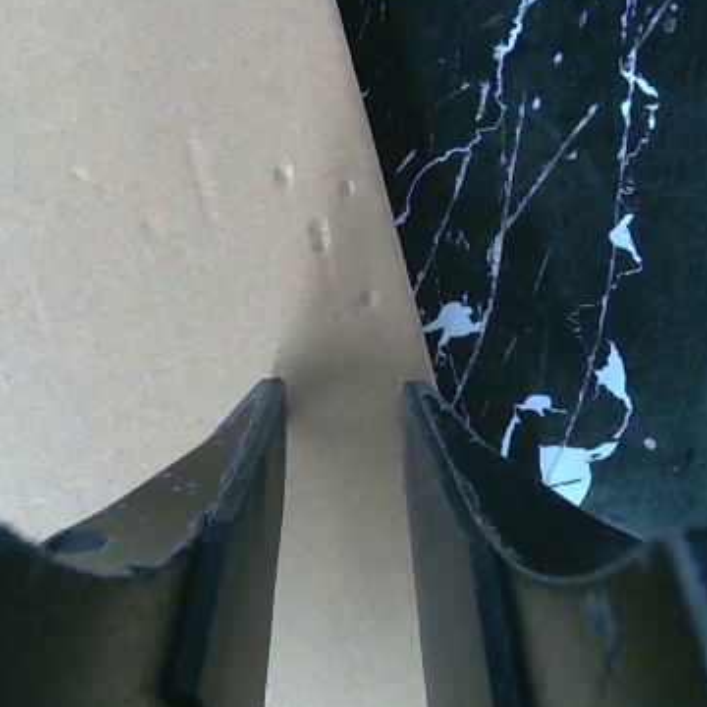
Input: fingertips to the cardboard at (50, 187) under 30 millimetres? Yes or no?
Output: no
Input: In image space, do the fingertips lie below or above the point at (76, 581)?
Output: above
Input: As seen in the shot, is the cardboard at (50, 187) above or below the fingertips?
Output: above
